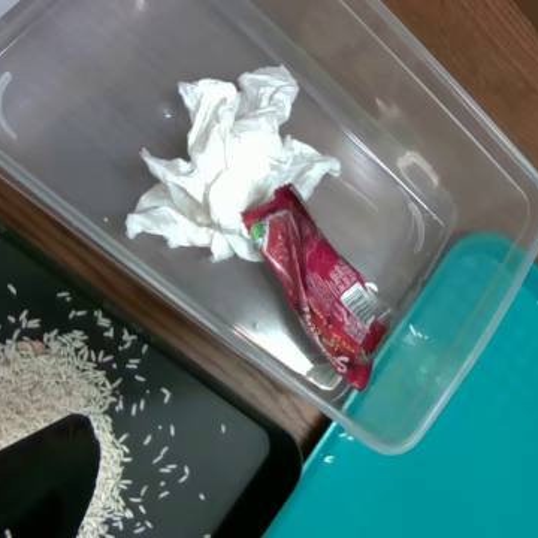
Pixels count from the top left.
**Tell me whether the crumpled white tissue is left or right of the end effector. Format: JSON**
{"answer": "left"}

**Depth reading at the crumpled white tissue, in cm? Format: JSON**
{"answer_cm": 27}

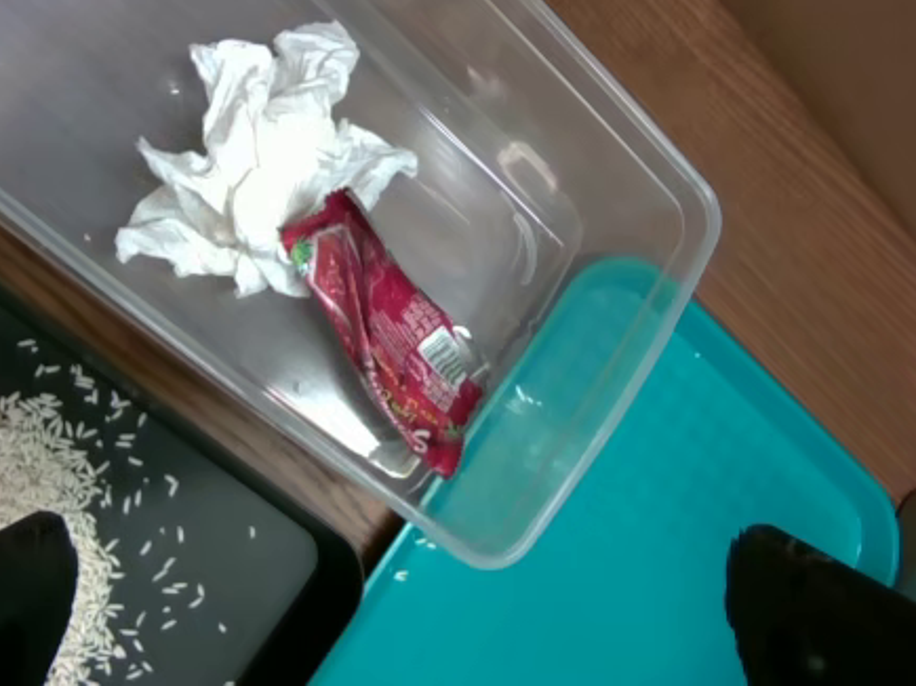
**Tell me whether the black tray at column 213, row 539 is left or right of the end effector. Format: JSON**
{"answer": "left"}

**Depth reading at the black tray at column 213, row 539, in cm? Format: JSON**
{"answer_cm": 31}

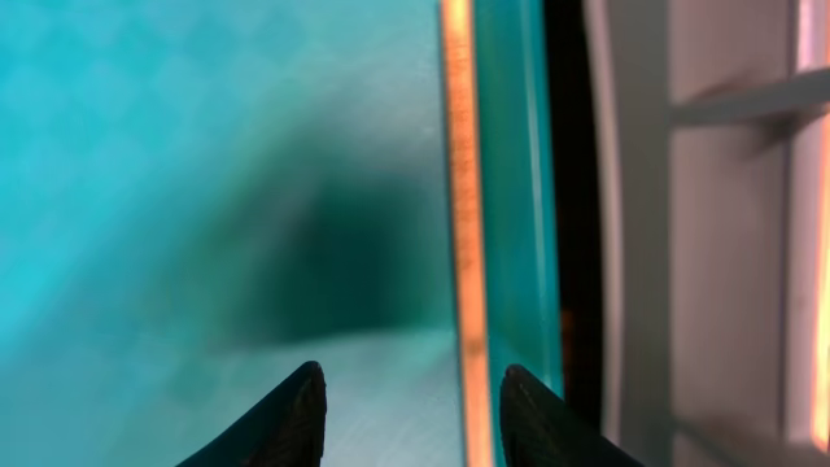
**Tell me whether the teal tray at column 195, row 155 is left or right of the end effector. Format: JSON**
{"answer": "left"}

**Depth reading at the teal tray at column 195, row 155, in cm? Format: JSON**
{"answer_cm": 11}

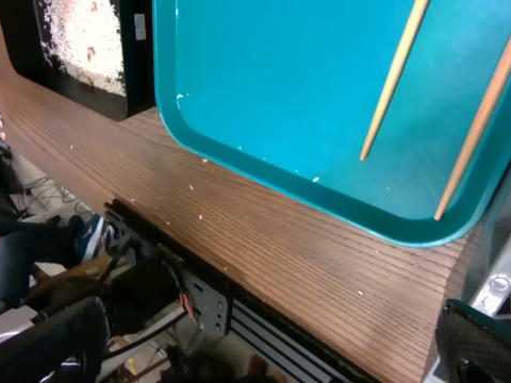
**Tell me whether the chopsticks at column 396, row 79 is left or right of the end effector. Format: JSON**
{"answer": "right"}

**Depth reading at the chopsticks at column 396, row 79, in cm? Format: JSON**
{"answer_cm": 22}

